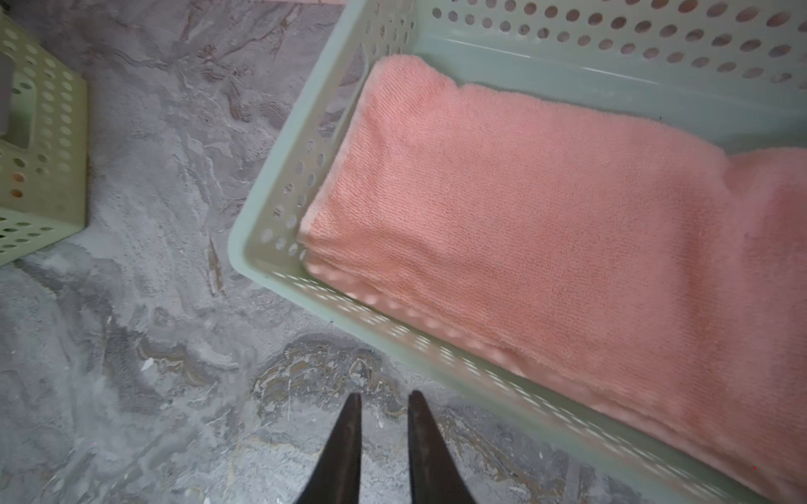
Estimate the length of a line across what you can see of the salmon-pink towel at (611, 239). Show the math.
Real span ≈ 17.6 cm
Edge pixels: (542, 383), (666, 126)
Apparent span = √((666 - 542)² + (383 - 126)²) = 285 px
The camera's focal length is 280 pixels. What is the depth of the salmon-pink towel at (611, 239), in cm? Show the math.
Distance from the camera = focal length × real span / apparent span = 280 × 17.6 / 285 = 17.3 cm
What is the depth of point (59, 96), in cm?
30.3
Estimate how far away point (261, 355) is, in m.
0.227
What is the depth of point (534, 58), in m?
0.242
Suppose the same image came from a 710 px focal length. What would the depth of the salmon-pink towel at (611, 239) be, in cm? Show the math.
Distance from the camera = focal length × real span / apparent span = 710 × 17.6 / 285 = 43.8 cm
